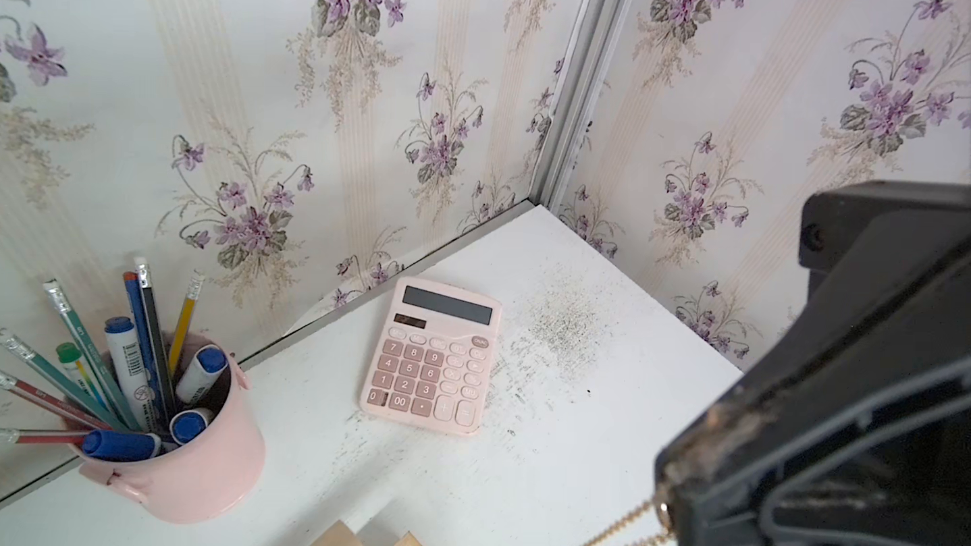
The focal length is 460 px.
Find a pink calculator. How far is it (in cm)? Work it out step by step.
Position in the image: (431, 365)
Opposite edges: (416, 425), (450, 285)
Span in pixels = √((450 - 416)² + (425 - 285)²) = 144 px
Physical span ≈ 14.7 cm
Depth = focal length × physical span / span in pixels = 460 × 14.7 / 144 = 47.0 cm
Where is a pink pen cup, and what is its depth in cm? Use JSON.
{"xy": [192, 483], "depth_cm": 31.0}
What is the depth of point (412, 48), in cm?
40.8
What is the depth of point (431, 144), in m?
0.497
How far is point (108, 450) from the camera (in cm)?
26.9
